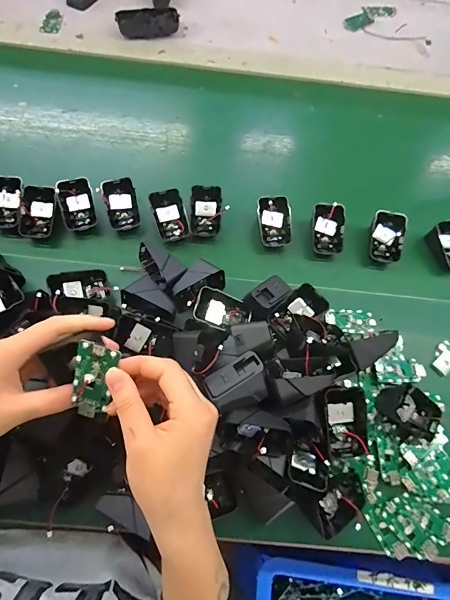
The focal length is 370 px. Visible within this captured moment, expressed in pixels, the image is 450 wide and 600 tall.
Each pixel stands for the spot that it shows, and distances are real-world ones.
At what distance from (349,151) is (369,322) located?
326 millimetres

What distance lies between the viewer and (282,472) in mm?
385

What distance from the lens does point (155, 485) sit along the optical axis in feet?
0.835

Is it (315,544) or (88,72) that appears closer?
(315,544)

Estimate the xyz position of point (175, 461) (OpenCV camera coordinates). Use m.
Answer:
(-0.035, 0.110, 0.254)

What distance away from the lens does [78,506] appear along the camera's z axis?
38.7 cm

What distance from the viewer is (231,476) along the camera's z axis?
401 millimetres

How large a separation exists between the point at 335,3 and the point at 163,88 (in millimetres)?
418

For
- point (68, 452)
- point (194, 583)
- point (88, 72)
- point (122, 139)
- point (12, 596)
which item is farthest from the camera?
point (122, 139)

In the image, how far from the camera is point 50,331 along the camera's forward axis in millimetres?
281

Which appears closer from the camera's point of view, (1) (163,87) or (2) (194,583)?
(2) (194,583)

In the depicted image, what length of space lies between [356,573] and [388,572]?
0.045m

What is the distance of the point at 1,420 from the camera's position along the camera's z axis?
0.268m

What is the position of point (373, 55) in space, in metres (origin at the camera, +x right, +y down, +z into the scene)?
(0.279, -0.466, 0.710)

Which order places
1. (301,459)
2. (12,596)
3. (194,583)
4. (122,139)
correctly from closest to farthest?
1. (12,596)
2. (194,583)
3. (301,459)
4. (122,139)

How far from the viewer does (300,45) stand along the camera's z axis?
710 millimetres

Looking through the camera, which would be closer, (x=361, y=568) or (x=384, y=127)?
(x=361, y=568)

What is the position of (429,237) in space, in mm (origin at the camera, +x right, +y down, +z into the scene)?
(298, -92, 557)

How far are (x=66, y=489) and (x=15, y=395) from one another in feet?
0.571

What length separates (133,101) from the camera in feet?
2.082

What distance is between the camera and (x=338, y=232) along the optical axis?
525 mm

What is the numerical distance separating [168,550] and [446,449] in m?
0.351

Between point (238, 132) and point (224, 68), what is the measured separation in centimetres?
11.1
